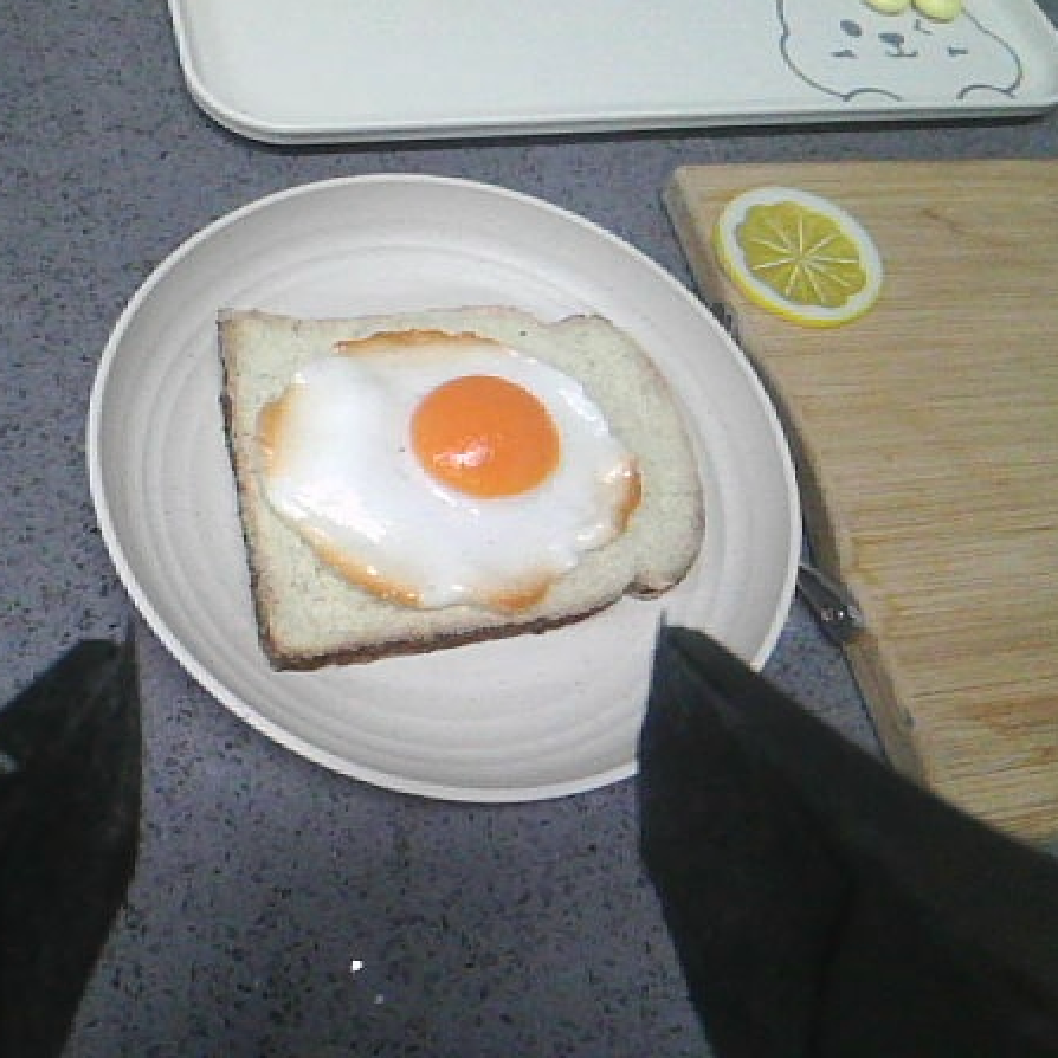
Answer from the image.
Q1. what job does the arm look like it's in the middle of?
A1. It looks like a food prep or plating task, with the gripper reaching toward the plate.

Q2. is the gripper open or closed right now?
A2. The gripper is open, with its two fingers spread apart.

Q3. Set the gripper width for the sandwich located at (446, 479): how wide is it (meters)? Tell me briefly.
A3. roughly 0.136 m

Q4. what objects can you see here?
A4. A slice of bread with a fried egg on a round plate, a lemon slice on a wooden board, a pale tray with a cartoon animal face, and two dark gripper fingers.

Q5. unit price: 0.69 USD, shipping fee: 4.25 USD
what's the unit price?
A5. 0.69 USD

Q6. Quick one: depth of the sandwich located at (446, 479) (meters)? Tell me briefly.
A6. Maybe 0.313 m.

